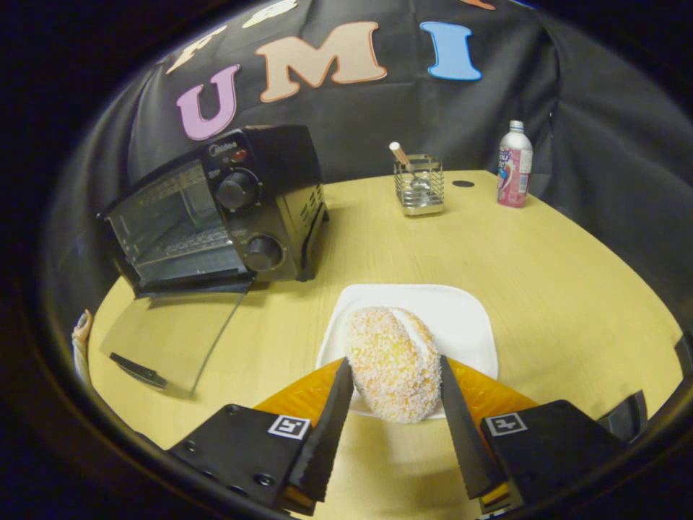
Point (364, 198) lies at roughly 0.509 m from the camera.
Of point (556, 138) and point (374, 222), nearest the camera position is point (374, 222).
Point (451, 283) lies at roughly 0.239 m from the camera.
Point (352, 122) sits 0.563 m from the camera.
